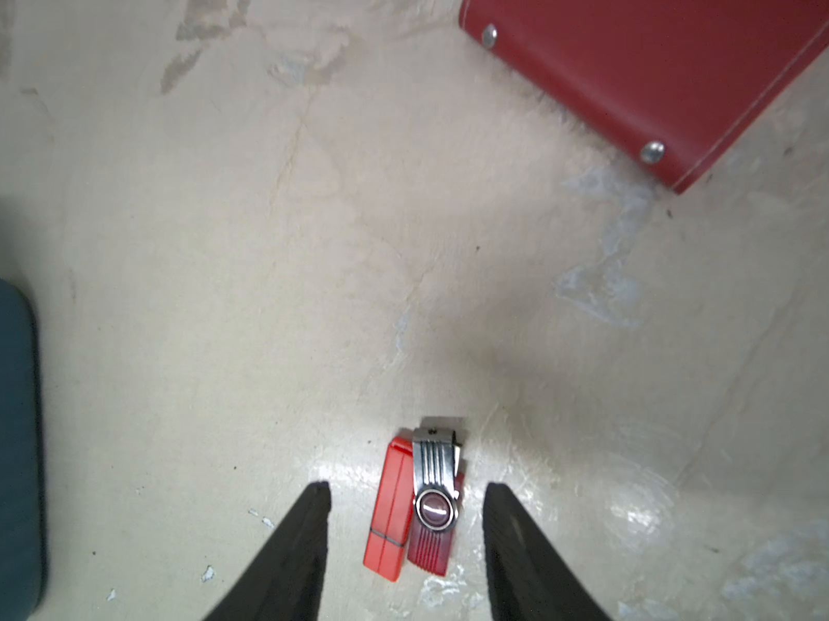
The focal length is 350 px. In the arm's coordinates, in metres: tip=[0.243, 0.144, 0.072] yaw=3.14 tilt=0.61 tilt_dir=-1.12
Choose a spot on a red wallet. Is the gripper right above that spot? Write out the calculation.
Red wallet: pixel (666, 72)
Spot straight below the gripper: (444, 450)
Error right in the image ≈ 0.078 m
Error up in the image ≈ 0.125 m
Image right, in the arm's axes = (cos(yaw), sin(yaw)) = (cos(3.14), sin(3.14)) = (-1.000, 0.002)
Image up, in the arm's axes = (-sin(yaw), cos(yaw)) = (-0.002, -1.000)
Move = error right · image right + error up · image up = 0.078 · (-1.000, 0.002) + 0.125 · (-0.002, -1.000) = (-0.078, -0.125) m
Target = tip + move = (0.243, 0.144) + (-0.078, -0.125) = (0.165, 0.019) m
Length of the move = √((-0.078)² + (-0.125)²) = 0.147 m
Lined up (within 0.02 m)? 0.147 ≥ 0.02, so no
